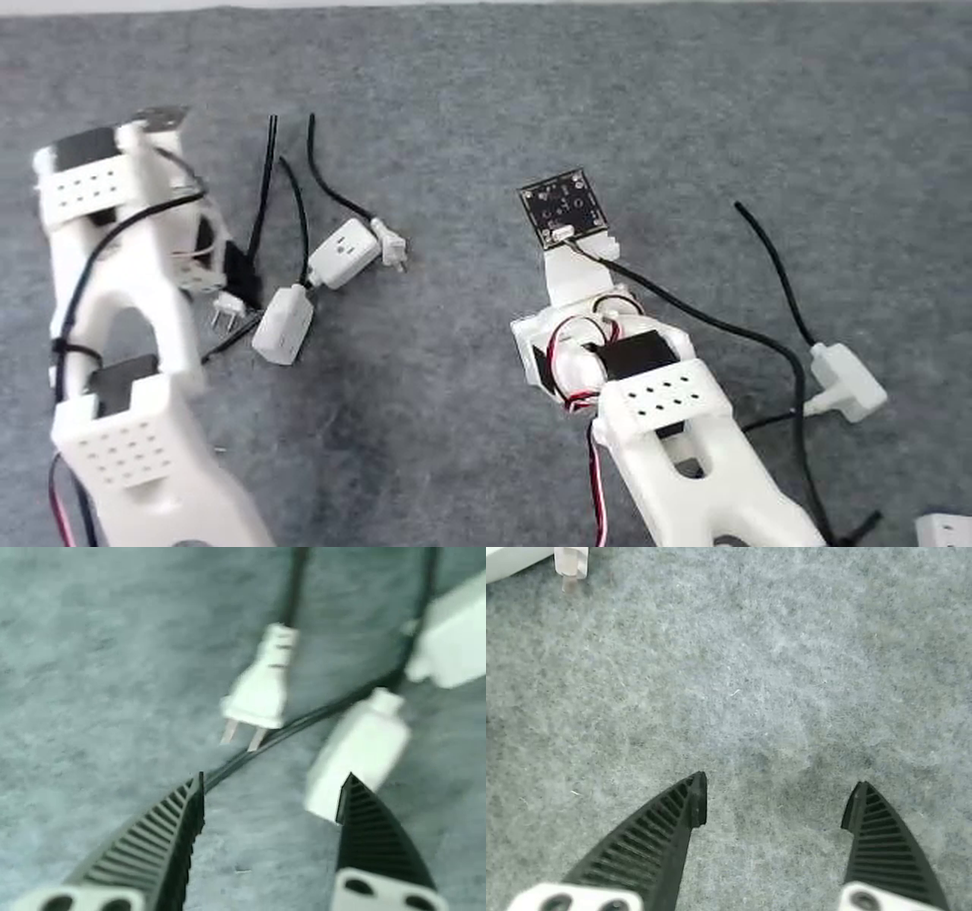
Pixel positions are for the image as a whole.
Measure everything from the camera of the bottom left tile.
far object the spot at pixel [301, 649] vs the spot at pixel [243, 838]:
spot at pixel [243, 838]
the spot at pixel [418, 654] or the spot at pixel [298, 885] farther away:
spot at pixel [298, 885]
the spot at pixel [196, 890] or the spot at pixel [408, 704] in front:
spot at pixel [408, 704]
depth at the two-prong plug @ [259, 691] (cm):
13.8
